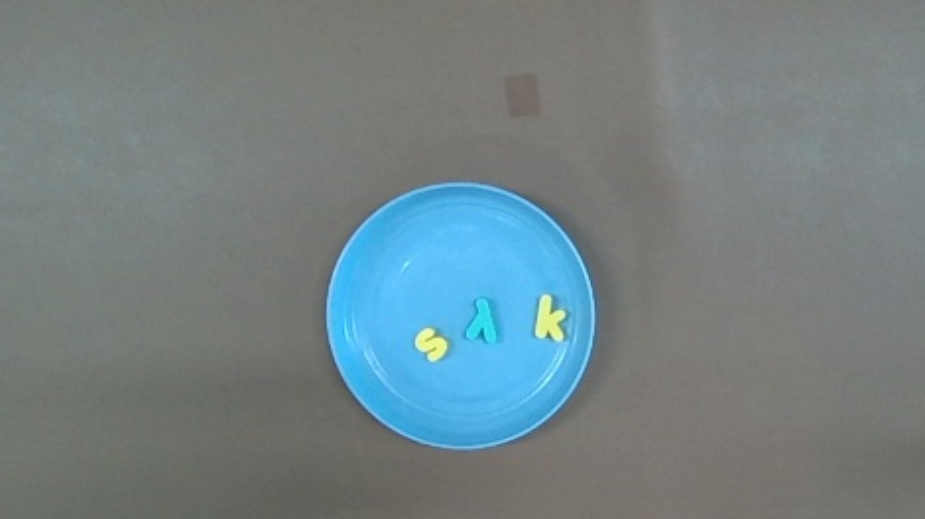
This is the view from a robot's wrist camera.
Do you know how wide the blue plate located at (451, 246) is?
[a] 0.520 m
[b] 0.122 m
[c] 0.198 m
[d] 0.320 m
c
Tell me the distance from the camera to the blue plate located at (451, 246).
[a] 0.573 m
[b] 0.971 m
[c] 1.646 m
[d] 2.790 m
a
